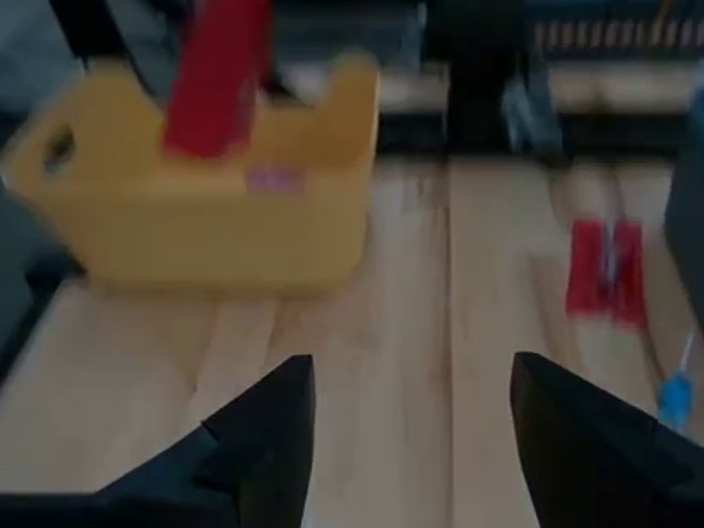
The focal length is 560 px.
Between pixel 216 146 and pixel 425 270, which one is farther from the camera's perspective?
pixel 425 270

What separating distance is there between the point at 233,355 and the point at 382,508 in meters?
0.159

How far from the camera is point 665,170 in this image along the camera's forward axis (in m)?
0.535

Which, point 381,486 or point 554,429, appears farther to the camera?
point 381,486

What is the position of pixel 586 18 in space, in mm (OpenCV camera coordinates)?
(1090, -1141, 2607)

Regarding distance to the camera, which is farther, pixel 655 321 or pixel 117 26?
pixel 117 26

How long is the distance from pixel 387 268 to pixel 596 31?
253.1cm

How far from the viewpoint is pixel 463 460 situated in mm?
351

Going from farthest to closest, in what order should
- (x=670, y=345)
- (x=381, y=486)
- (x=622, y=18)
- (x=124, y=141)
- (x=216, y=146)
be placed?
(x=622, y=18), (x=124, y=141), (x=670, y=345), (x=381, y=486), (x=216, y=146)

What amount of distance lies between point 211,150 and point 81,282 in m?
0.304

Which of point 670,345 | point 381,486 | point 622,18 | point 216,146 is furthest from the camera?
point 622,18

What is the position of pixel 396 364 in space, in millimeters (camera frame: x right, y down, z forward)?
(32, 73, 405)

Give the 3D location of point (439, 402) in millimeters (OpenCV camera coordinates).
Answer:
(60, 95, 381)

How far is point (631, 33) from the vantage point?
2.465 meters

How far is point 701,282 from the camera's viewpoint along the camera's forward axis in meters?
0.401

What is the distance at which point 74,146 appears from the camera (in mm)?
485

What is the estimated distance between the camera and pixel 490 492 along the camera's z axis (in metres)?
0.335

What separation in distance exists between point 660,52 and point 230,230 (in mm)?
2562

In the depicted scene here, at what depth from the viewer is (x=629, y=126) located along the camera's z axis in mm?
565

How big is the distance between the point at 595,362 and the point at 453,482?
13.9 centimetres

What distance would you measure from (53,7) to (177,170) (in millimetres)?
173

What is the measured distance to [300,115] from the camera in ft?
1.693

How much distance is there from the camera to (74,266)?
1.598ft
